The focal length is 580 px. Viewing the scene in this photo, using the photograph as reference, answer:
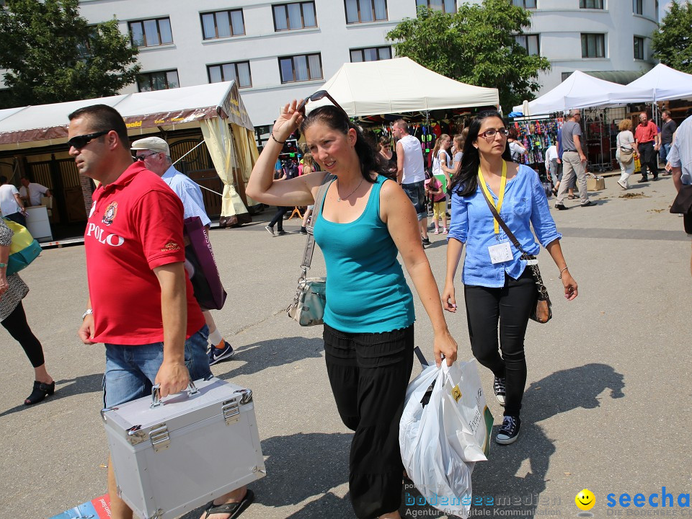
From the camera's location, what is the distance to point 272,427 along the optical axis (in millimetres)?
3715

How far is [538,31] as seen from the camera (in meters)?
35.9

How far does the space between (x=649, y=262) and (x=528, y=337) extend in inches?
116

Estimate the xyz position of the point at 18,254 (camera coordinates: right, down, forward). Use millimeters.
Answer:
(-2436, -35, 4320)

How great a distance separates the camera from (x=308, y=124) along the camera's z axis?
2438 mm

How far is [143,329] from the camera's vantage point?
2.39 m

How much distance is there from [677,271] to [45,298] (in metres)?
8.42

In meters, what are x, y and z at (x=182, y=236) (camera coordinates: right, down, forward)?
(-0.65, -0.09, 2.31)

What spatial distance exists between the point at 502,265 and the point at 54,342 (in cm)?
510

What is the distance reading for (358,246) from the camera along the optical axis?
2.37m

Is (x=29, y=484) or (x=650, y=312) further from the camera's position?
(x=650, y=312)

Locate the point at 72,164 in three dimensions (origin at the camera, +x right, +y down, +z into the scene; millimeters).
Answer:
(-8878, -3078, 18832)

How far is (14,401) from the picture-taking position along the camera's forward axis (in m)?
4.65

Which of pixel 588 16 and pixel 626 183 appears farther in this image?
pixel 588 16

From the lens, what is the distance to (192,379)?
8.29 feet

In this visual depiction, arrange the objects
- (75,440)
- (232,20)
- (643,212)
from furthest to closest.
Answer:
(232,20), (643,212), (75,440)

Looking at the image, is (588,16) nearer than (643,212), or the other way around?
(643,212)

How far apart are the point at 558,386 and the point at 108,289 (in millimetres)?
2918

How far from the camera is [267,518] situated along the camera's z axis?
9.02 ft

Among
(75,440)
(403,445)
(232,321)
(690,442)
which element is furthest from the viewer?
(232,321)

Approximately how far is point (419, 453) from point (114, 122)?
72.8 inches

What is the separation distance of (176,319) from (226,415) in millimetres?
415

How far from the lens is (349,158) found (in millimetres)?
2459
